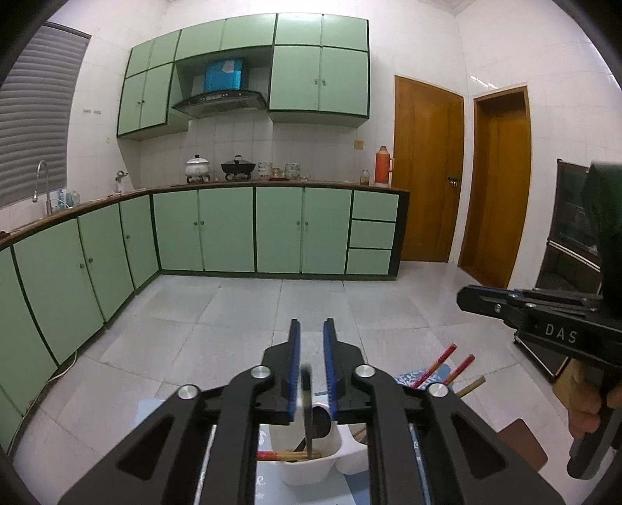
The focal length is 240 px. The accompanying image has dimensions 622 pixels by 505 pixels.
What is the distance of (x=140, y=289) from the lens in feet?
5.18

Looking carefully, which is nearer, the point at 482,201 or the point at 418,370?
the point at 418,370

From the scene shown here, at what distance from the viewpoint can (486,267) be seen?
2.10m

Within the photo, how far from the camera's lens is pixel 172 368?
0.95 m

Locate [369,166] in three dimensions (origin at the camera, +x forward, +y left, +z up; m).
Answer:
(2.147, -0.575, 0.952)

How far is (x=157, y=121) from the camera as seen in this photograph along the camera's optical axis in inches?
58.06

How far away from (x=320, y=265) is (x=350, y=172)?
97.4 cm

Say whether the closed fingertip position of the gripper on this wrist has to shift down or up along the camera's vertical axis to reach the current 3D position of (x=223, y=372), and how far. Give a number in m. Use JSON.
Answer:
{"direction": "down", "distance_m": 0.479}

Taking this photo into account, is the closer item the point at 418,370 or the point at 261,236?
the point at 418,370

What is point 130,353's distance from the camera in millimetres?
970

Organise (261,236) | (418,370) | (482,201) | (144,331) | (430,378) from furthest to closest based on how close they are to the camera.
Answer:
(482,201), (261,236), (144,331), (418,370), (430,378)

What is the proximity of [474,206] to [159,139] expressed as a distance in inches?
138.29

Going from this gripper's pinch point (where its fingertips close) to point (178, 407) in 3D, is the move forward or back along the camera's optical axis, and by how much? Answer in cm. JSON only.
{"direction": "back", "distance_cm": 7.5}

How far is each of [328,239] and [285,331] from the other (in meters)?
0.83

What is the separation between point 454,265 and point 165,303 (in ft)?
9.65

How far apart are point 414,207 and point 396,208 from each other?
0.72 metres

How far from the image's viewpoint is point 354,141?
2.05 meters

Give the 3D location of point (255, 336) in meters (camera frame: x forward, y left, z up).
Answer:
(1.269, 0.308, -0.408)

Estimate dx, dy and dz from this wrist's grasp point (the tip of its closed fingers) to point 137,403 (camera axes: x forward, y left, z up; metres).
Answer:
(0.576, 0.765, -0.581)

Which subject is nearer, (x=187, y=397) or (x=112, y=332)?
(x=187, y=397)

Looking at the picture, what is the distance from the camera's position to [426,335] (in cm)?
130.5

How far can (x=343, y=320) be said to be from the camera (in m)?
1.45

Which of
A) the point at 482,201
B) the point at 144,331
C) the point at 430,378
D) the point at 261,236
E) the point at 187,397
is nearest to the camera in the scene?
the point at 187,397

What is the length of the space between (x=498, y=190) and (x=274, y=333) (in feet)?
8.27

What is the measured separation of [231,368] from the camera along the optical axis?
1.02m

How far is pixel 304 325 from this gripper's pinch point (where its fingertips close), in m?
1.31

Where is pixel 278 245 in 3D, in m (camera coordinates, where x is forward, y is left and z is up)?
(1.857, 0.255, 0.145)
